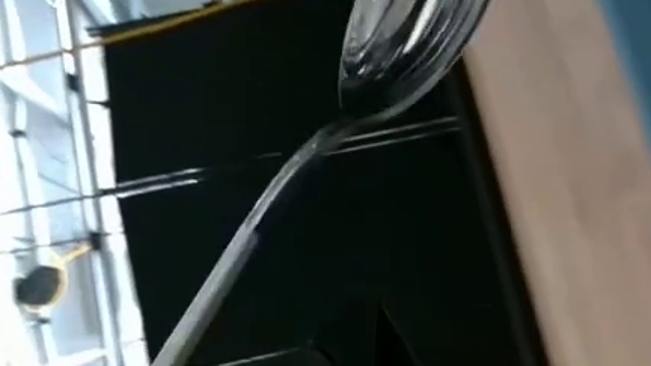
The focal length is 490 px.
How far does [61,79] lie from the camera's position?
11.247 feet

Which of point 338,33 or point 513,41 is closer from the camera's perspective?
point 513,41

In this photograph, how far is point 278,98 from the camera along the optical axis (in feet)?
7.891

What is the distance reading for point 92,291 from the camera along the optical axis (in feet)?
10.153

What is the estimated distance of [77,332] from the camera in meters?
2.966

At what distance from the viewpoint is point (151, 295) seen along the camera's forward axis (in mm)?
2102

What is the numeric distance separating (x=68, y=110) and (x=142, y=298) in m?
1.919

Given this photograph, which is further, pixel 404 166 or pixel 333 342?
pixel 404 166

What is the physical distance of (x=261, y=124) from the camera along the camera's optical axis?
92.84 inches

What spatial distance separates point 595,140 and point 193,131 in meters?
2.142

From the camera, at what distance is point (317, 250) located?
221.3 cm

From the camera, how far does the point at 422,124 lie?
2.421 meters

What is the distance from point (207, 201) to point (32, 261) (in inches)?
59.15

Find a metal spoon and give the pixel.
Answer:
(416, 3)

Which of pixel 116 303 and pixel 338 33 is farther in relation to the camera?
pixel 116 303

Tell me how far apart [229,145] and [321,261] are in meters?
0.696

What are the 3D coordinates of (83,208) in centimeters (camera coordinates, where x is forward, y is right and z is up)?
(325.1, -162.5, -17.3)

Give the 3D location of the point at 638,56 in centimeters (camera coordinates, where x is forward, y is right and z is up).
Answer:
(27.5, 17.4, 7.0)
